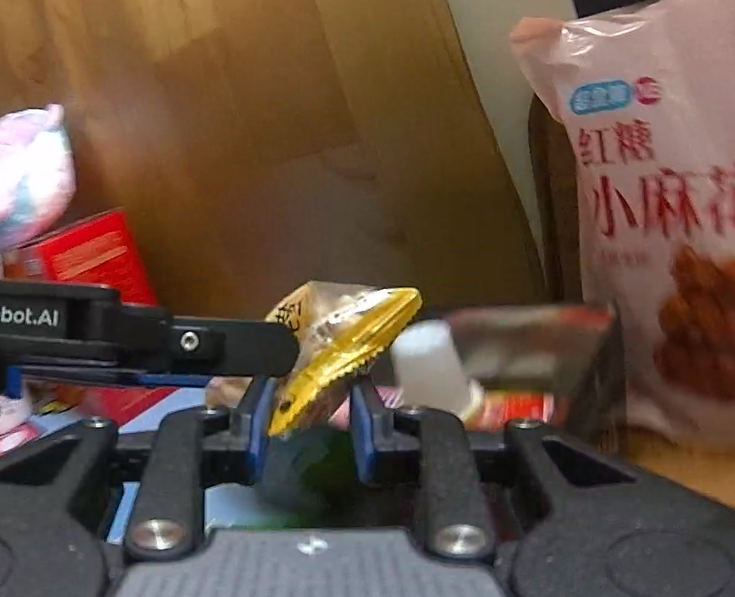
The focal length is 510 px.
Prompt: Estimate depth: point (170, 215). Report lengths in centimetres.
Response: About 46.4 cm

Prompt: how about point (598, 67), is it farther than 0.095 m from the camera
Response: Yes

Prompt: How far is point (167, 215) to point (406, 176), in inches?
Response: About 9.9 in

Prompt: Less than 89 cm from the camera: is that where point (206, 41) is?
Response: Yes

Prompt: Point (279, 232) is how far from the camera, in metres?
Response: About 0.414 m

